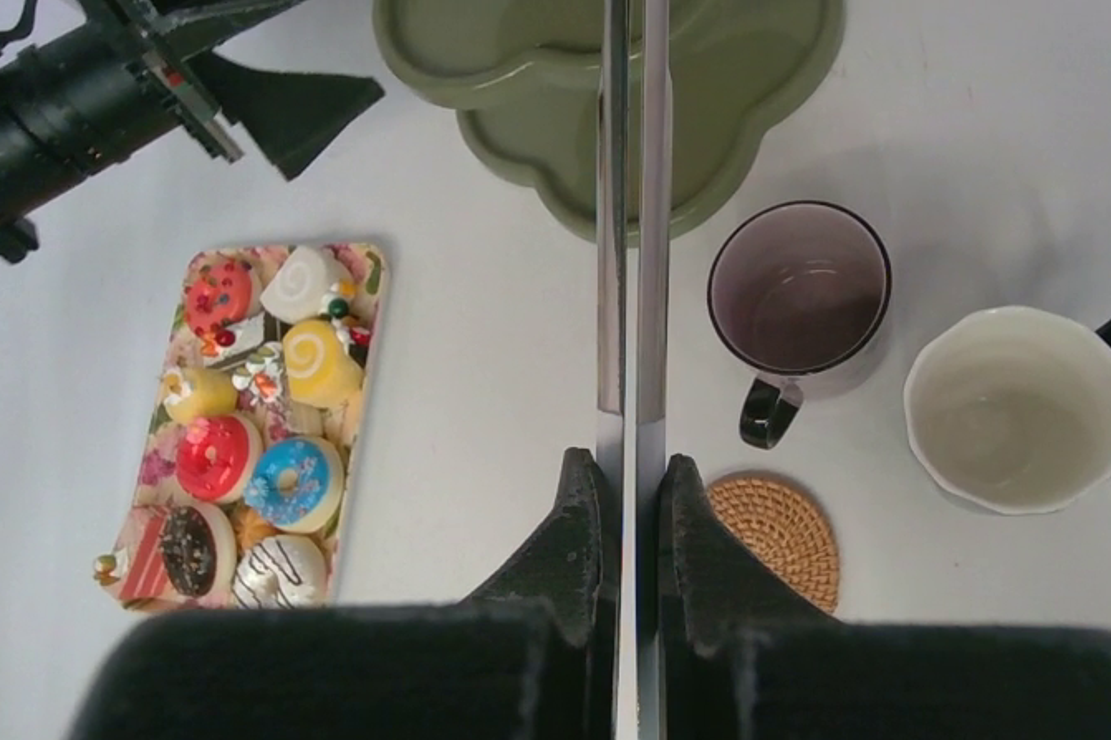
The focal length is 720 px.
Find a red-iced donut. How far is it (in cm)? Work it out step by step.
Position in the image: (222, 442)
Edges: (197, 498), (234, 415)
Span in pixels = √((234 - 197)² + (498 - 415)²) = 91 px
True span ≈ 6.5 cm
Distance from the camera = focal length × true span / span in pixels = 720 × 6.5 / 91 = 51.4 cm
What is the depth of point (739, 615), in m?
0.07
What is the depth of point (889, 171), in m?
0.43
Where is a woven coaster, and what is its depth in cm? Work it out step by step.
Position in the image: (774, 517)
Edges: (731, 476), (838, 583)
Span in pixels = √((838 - 731)² + (583 - 476)²) = 151 px
True span ≈ 8.3 cm
Distance from the camera = focal length × true span / span in pixels = 720 × 8.3 / 151 = 39.6 cm
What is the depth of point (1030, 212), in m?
0.40
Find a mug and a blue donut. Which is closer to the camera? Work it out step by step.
Mug: at (802, 269), depth ≈ 42.0 cm
Blue donut: at (295, 482), depth ≈ 50.0 cm
Depths: 42.0 < 50.0
Closer to the camera: mug
